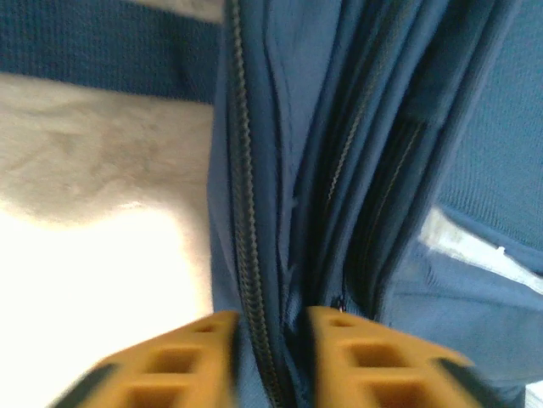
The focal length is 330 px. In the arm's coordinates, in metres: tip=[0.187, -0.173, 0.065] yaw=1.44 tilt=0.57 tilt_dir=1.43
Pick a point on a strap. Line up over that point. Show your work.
Strap: pixel (108, 44)
Spot straight below the gripper: (270, 322)
Offset right in the image ≈ -0.021 m
Offset up in the image ≈ 0.071 m
Image right, in the arm's axes = (cos(yaw), sin(yaw)) = (cos(1.44), sin(1.44)) = (0.130, 0.991)
Image up, in the arm's axes = (-sin(yaw), cos(yaw)) = (-0.991, 0.130)
Move = offset right × image right + offset up × image up = -0.021 × (0.130, 0.991) + 0.071 × (-0.991, 0.130) = (-0.073, -0.012) m
Goal = tip + move = (0.187, -0.173) + (-0.073, -0.012) = (0.114, -0.185) m
Distance to move = √((-0.073)² + (-0.012)²) = 0.074 m
Already lined up (within 0.02 m)? 0.074 ≥ 0.02, so no
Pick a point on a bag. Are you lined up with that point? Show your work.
Bag: pixel (349, 101)
Spot straight below the gripper: (270, 322)
Offset right in the image ≈ 0.042 m
Offset up in the image ≈ 0.055 m
Image right, in the arm's axes = (cos(yaw), sin(yaw)) = (cos(1.44), sin(1.44)) = (0.130, 0.991)
Image up, in the arm's axes = (-sin(yaw), cos(yaw)) = (-0.991, 0.130)
Move = offset right × image right + offset up × image up = 0.042 × (0.130, 0.991) + 0.055 × (-0.991, 0.130) = (-0.049, 0.049) m
Goal = tip + move = (0.187, -0.173) + (-0.049, 0.049) = (0.138, -0.124) m
Distance to move = √((-0.049)² + 0.049²) = 0.069 m
Lined up (within 0.02 m)? 0.069 ≥ 0.02, so no
